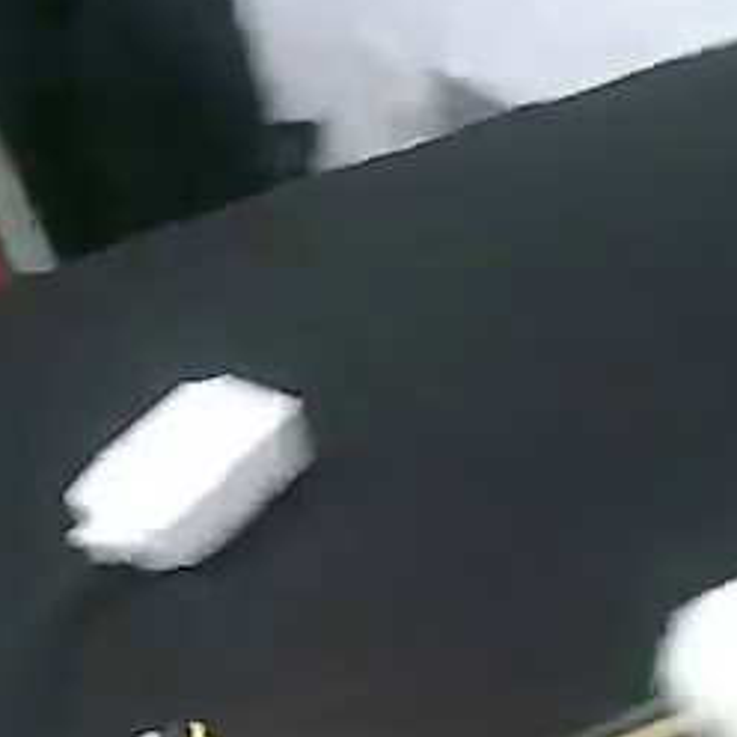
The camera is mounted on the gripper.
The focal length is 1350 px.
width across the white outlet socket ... 6.1 cm.
